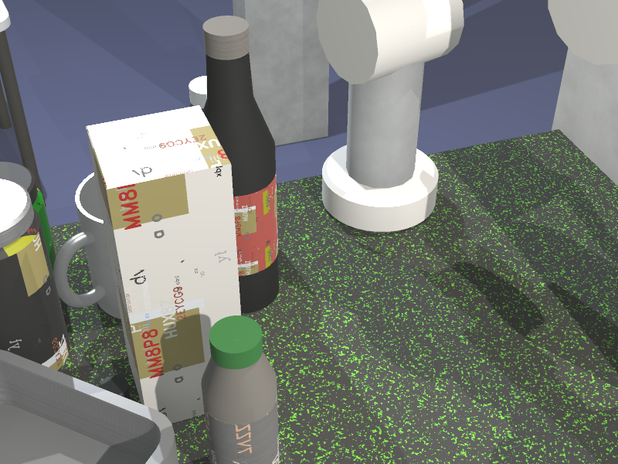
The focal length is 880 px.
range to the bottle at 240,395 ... 0.503m
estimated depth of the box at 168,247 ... 0.517m
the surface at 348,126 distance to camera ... 0.759m
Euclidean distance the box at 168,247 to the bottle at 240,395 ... 0.096m
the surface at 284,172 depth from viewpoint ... 2.103m
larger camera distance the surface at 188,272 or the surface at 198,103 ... the surface at 198,103
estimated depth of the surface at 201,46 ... 2.607m
